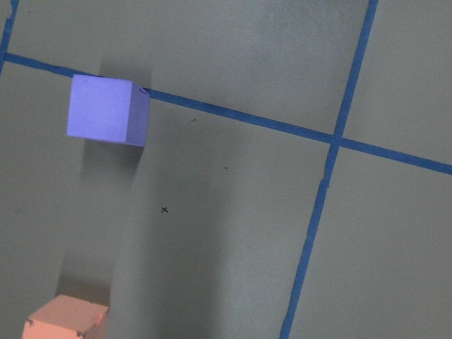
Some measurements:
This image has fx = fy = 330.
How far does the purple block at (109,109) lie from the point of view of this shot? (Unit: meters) about 0.313 m
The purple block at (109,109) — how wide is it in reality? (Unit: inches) about 3.1 in
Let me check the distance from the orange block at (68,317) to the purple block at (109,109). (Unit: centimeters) about 21.3 cm
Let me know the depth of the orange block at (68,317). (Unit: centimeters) about 32.9 cm
